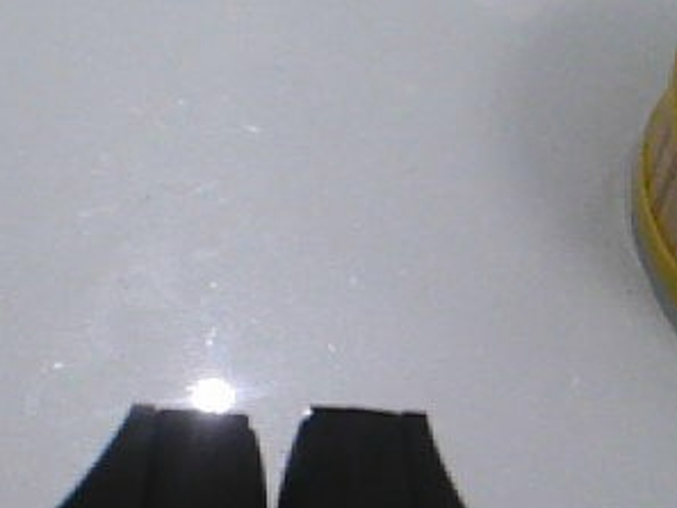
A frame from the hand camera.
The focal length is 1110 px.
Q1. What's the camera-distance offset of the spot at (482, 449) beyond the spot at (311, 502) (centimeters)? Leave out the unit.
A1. 29.7

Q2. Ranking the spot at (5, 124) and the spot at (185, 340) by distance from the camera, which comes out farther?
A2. spot at (5, 124)

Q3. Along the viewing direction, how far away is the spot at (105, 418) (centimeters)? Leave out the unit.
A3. 39.2

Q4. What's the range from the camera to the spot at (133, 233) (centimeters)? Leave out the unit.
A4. 44.6

